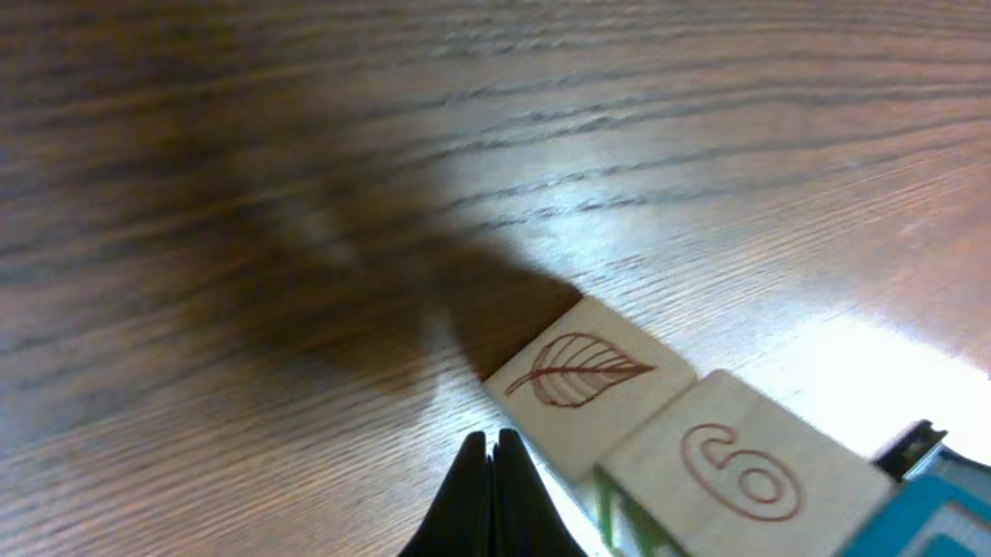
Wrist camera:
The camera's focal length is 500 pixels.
Looking through the camera, the beige block at <593, 376> is about 9.4 cm away.
The real width of the beige block at <593, 376> is roughly 3.0 cm.
